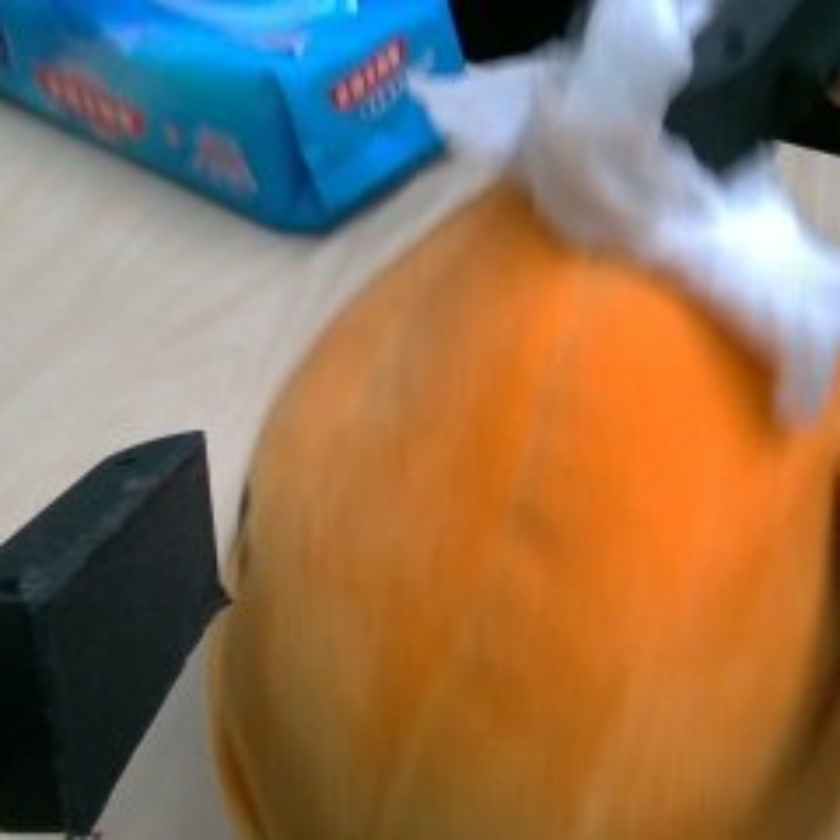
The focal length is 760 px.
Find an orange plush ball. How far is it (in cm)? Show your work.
Position in the image: (537, 649)
Edges: (250, 510), (838, 510)
Size in pixels = 838 - 250 = 588 px
Actual size ≈ 7.0 cm
Distance = focal length · actual size / size in pixels = 760 · 7.0 / 588 = 9.0 cm
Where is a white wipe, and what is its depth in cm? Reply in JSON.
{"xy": [554, 113], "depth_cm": 9.3}
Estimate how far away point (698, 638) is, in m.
0.086
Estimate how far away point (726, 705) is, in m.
0.087
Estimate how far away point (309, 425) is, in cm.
10.6
